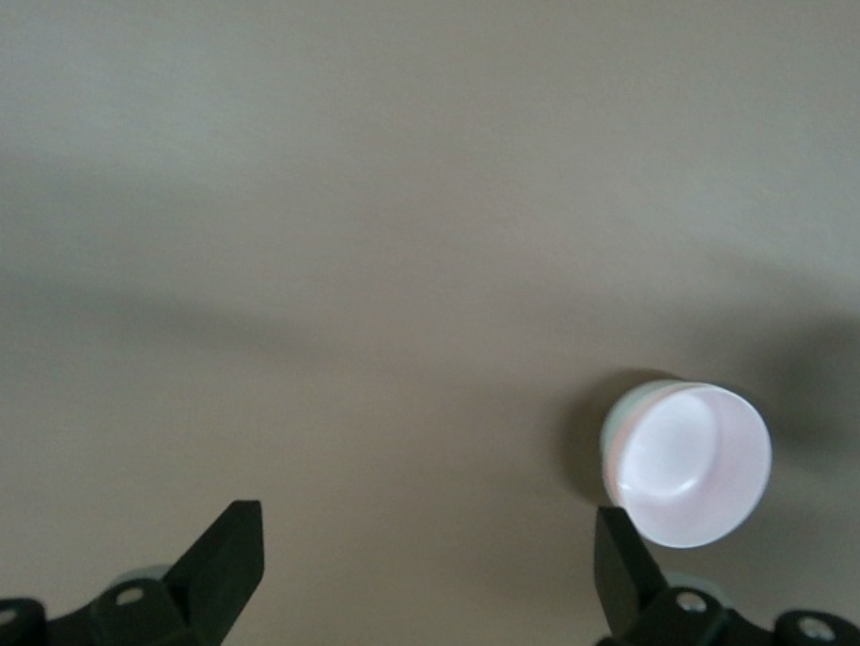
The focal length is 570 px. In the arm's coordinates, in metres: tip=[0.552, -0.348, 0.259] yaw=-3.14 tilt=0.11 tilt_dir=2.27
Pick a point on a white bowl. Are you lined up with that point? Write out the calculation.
White bowl: at (685, 448)
Going straight down, the gripper lands at: (426, 349)
Gap right in the image: about 0.187 m
Gap up in the image: about -0.074 m
Image right, in the arm's axes = (cos(yaw), sin(yaw)) = (cos(-3.14), sin(-3.14)) = (-1.000, -0.002)
Image up, in the arm's axes = (-sin(yaw), cos(yaw)) = (0.002, -1.000)
Move = gap right * image right + gap up * image up = 0.187 * (-1.000, -0.002) + (-0.074) * (0.002, -1.000) = (-0.187, 0.074) m
New position = tip + move = (0.552, -0.348) + (-0.187, 0.074) = (0.365, -0.274) m
Distance to move = sqrt((-0.187)^2 + 0.074^2) = 0.201 m
Lined up (within 0.02 m)? 0.201 >= 0.02, so no
